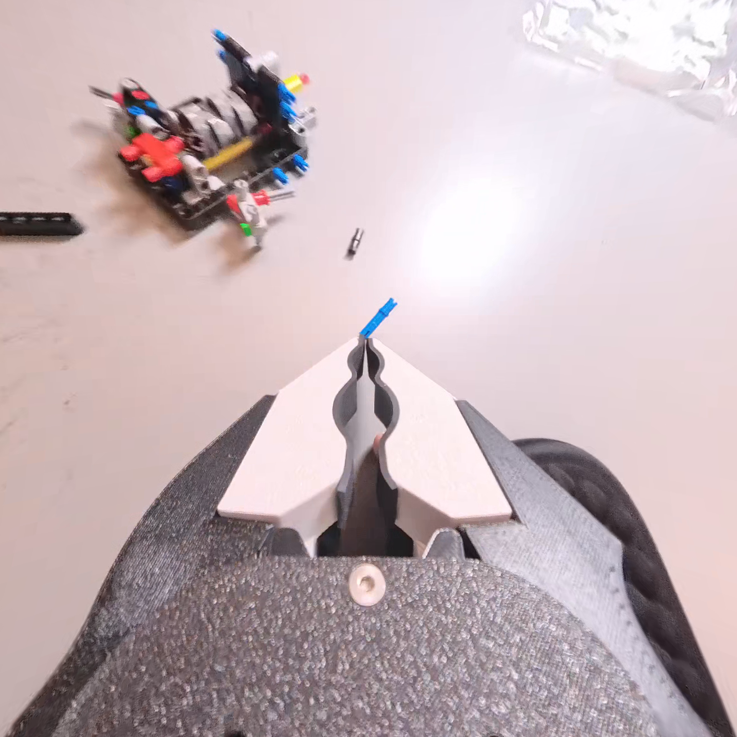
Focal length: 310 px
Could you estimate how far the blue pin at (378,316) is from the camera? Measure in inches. 6.5 in, roughly.
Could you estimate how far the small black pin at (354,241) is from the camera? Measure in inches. 6.9 in, roughly.
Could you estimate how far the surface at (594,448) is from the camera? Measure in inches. 6.7 in, roughly.
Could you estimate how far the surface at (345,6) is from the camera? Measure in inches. 9.2 in, roughly.
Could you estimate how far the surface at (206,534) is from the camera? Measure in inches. 2.4 in, roughly.
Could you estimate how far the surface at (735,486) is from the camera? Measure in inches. 6.9 in, roughly.
